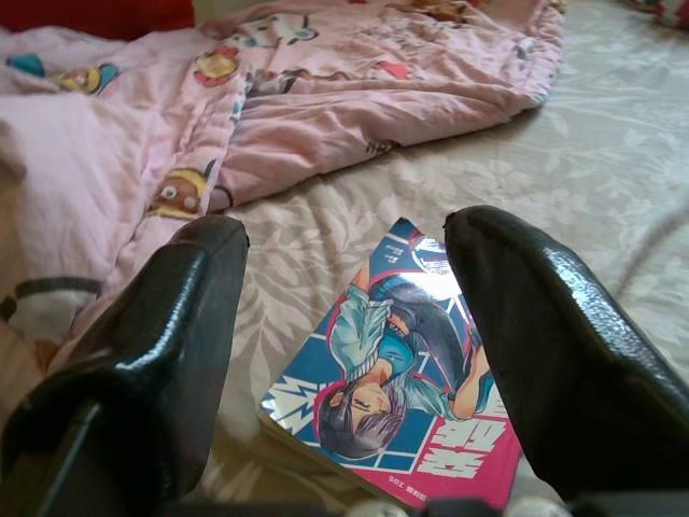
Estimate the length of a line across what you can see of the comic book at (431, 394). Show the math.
True size ≈ 14.8 cm
Endpoints: (326, 315), (518, 459)
Size in pixels = sqrt((518 - 326)^2 + (459 - 315)^2) = 240 px
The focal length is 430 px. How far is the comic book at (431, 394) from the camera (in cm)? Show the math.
Distance from the camera = focal length * true size / size in pixels = 430 * 14.8 / 240 = 26.5 cm
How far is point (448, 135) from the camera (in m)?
0.533
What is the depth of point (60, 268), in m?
0.296
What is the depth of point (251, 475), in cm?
26.7
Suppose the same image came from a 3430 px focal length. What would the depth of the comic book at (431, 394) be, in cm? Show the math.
Distance from the camera = focal length * true size / size in pixels = 3430 * 14.8 / 240 = 211.5 cm
